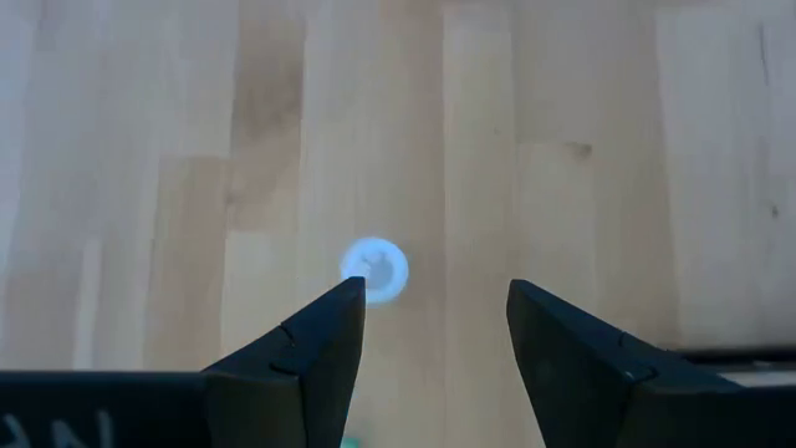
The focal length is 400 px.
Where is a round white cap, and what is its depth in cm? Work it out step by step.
Position in the image: (374, 270)
Opposite edges: (350, 246), (400, 290)
Size in the image = √((400 - 350)² + (290 - 246)²) = 67 px
Actual size ≈ 4.2 cm
Distance from the camera = focal length × actual size / size in the image = 400 × 4.2 / 67 = 25.1 cm
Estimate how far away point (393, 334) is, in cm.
24.8
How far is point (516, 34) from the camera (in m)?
0.270
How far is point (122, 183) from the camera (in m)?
0.265
